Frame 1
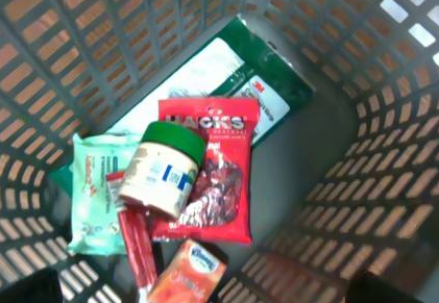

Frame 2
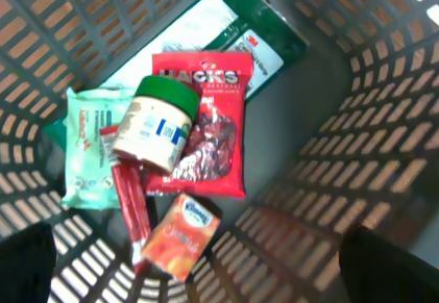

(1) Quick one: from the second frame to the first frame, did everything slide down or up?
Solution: down
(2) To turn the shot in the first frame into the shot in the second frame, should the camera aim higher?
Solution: no
